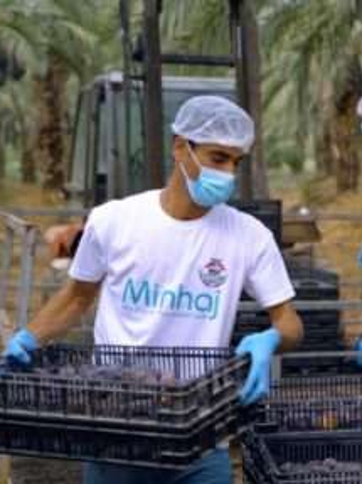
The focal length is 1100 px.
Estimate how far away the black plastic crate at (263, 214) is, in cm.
639.5
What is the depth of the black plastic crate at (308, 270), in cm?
668.9
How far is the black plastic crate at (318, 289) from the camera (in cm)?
630.5
